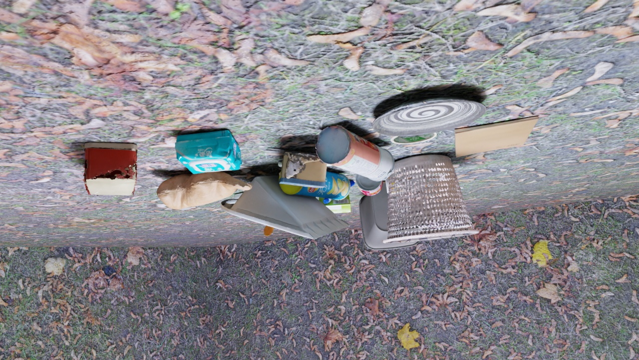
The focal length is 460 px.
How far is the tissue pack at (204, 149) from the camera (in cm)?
80.5
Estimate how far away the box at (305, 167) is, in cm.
91.0
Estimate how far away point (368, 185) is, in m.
1.128
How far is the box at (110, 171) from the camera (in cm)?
83.6
